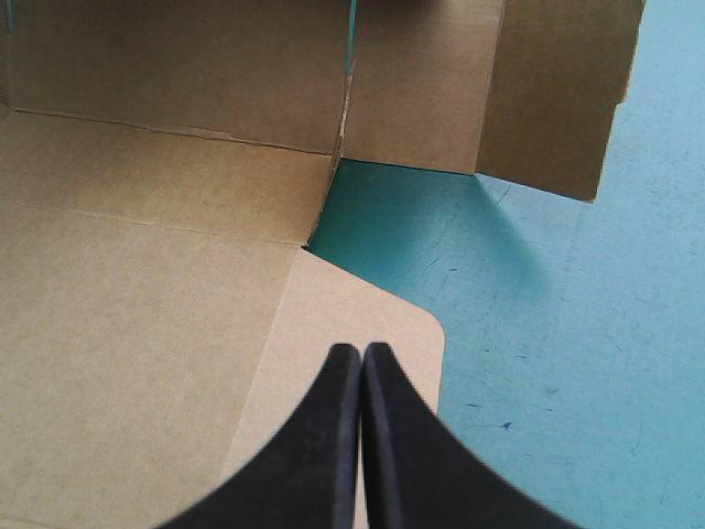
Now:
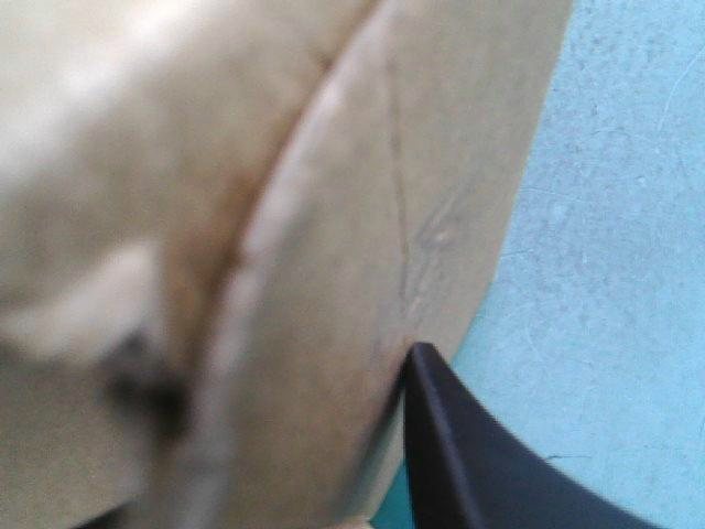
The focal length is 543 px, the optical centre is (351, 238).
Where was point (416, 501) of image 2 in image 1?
on the gripper
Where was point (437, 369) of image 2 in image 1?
on the gripper
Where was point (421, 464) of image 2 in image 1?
on the gripper
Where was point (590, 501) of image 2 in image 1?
on the gripper
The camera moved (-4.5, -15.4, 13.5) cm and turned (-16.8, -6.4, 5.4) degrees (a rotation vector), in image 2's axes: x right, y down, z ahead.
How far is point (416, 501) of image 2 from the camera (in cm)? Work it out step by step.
Same point in image 1: it moves with the camera, so can't triangulate
Depth by eye ≈ 10.3 cm
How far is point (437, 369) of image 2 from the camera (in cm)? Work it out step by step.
Same point in image 1: it moves with the camera, so can't triangulate
Depth by eye ≈ 10.4 cm
